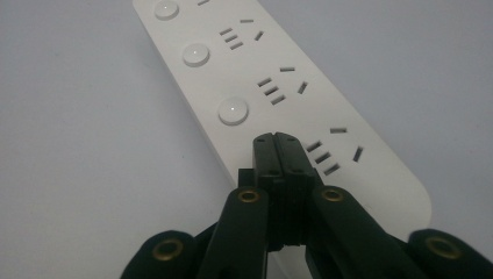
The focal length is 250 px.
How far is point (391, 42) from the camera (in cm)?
17.8
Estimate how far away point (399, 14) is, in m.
0.188
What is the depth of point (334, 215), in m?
0.063
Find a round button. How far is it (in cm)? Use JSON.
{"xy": [233, 109], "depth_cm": 12.5}
